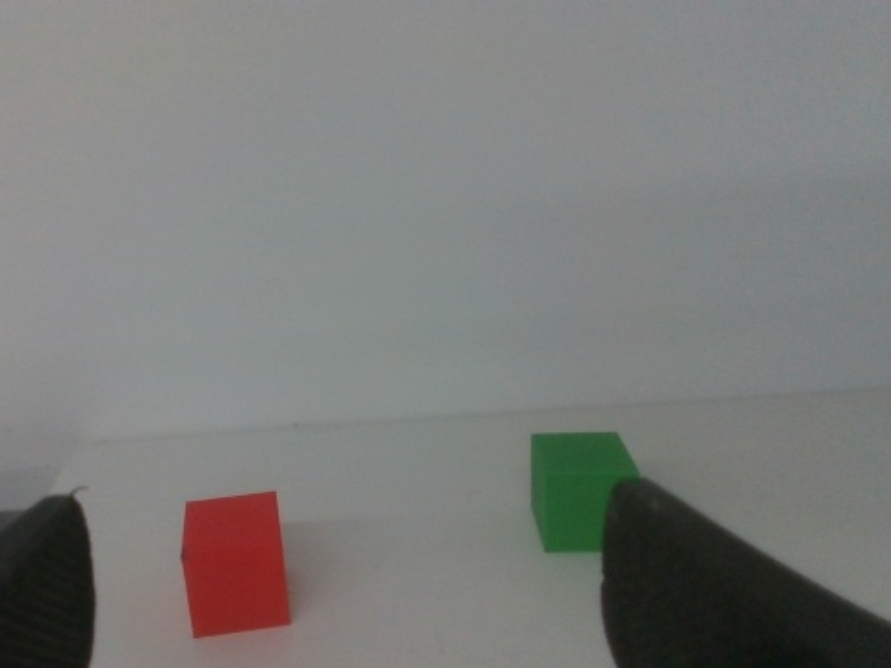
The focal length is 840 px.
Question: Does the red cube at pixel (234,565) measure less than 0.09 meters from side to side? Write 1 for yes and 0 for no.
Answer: 1

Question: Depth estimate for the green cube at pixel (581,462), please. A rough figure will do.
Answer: 47 centimeters

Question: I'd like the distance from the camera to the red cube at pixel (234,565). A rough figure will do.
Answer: 42 centimeters

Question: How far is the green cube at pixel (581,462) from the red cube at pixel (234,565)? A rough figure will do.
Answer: 20 centimeters

